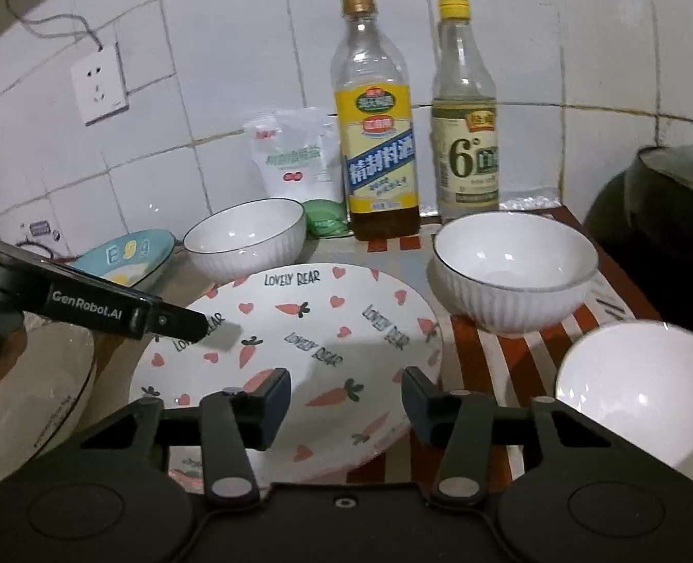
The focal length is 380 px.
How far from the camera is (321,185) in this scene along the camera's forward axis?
1.323 feet

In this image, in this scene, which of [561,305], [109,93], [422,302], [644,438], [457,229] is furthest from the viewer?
[109,93]

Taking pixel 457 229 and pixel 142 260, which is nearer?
pixel 457 229

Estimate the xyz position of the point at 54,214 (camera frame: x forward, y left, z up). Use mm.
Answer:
(503, 490, 115)

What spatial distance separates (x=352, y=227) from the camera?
1.369 feet

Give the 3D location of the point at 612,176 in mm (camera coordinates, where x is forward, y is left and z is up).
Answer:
(399, -346, 138)

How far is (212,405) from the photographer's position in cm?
8.8

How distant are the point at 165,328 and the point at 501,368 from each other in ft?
0.662

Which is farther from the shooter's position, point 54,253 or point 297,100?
point 54,253

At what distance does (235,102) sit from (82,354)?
320 millimetres

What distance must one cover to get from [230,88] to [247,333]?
0.968 feet

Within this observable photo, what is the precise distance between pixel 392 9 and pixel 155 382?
417 mm

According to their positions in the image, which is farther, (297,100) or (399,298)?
(297,100)

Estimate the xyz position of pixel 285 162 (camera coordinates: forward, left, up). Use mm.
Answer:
(416, 69, 135)

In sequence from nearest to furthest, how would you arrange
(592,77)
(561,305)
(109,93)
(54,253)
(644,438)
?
(644,438) → (561,305) → (592,77) → (109,93) → (54,253)

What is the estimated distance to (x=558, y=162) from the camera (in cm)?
40.4

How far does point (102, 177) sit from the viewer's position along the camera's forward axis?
466 mm

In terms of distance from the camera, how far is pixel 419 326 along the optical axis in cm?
23.9

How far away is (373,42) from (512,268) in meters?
0.250

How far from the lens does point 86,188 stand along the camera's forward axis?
47.5cm

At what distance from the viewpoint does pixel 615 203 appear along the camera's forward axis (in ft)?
1.252

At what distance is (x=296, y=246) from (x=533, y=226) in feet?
0.664

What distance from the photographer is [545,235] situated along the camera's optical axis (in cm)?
27.2
